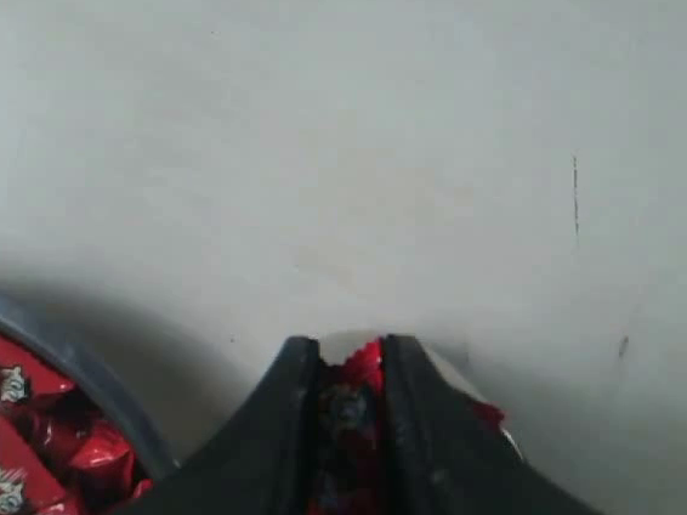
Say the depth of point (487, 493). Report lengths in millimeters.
68 millimeters.
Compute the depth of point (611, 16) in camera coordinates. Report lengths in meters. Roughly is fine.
0.22 meters.
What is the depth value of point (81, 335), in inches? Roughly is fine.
8 inches.
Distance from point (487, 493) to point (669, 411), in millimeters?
186 millimeters.
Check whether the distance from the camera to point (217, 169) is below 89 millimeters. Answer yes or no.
No.
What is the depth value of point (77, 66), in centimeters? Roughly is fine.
20 centimeters.
